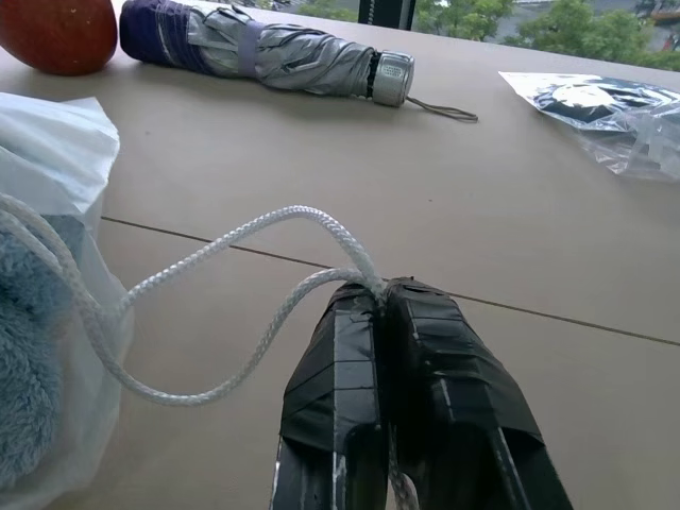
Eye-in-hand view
Prompt: From where the camera sits, does the spot at pixel (551, 309) lie nearer than the spot at pixel (521, 233)? Format: JSON
Response: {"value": true}

Prompt: Tell me the distance from the viewpoint to the spot at pixel (560, 267). Report lengths in meters. Format: JSON
Response: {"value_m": 0.196}

Prompt: From where this photo was taken, how far away is the spot at pixel (525, 186)? Report lengths in meters. Format: JSON
Response: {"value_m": 0.251}

Prompt: What's the distance from my viewpoint to the spot at pixel (213, 203)? Report lengths in meters. Format: JSON
Response: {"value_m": 0.213}

Prompt: Which of these two is further from the camera: the spot at pixel (221, 100), the spot at pixel (437, 326)? Format: JSON
Response: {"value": "spot at pixel (221, 100)"}

Prompt: how far is it the spot at pixel (221, 100) to the spot at pixel (551, 309)
Report lengths in meters. Format: JSON
Response: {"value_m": 0.262}

Prompt: Report the point-to-point distance between the spot at pixel (213, 203) and the spot at pixel (521, 233). Report lengths in meters. Format: JSON
Response: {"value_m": 0.159}

